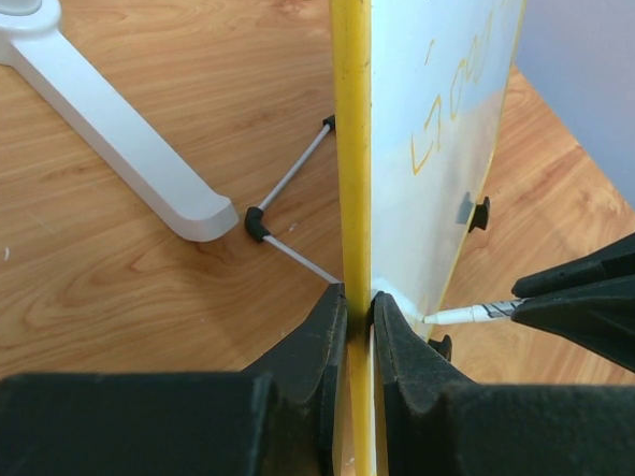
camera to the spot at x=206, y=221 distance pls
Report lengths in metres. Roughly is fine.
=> Its depth is about 0.28 m.
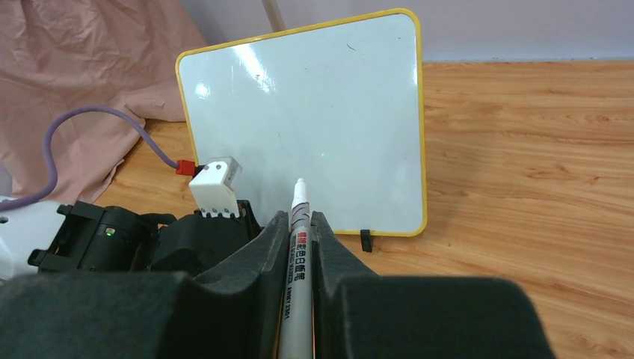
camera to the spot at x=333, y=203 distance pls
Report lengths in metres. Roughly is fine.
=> Its depth is about 0.45 m.
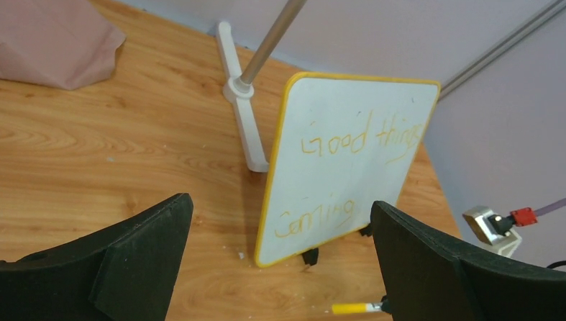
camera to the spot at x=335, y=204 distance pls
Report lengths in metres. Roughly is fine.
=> Its depth is about 0.49 m.
